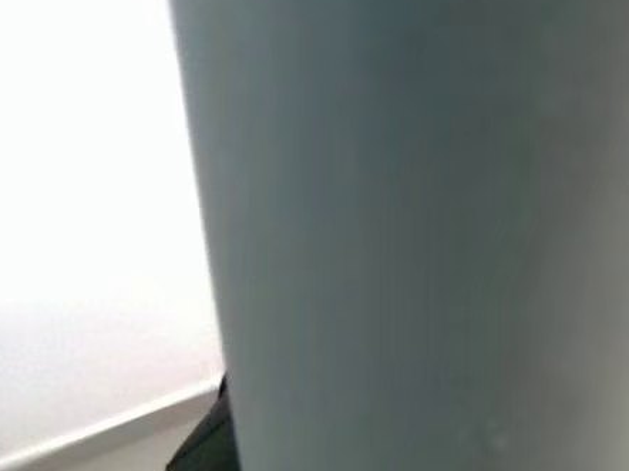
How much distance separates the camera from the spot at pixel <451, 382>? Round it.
Somewhere near 5 centimetres.

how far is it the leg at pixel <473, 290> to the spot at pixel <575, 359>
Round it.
~1 centimetre

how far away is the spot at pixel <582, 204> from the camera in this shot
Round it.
I'd estimate 4 centimetres.

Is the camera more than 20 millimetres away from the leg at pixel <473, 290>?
Yes

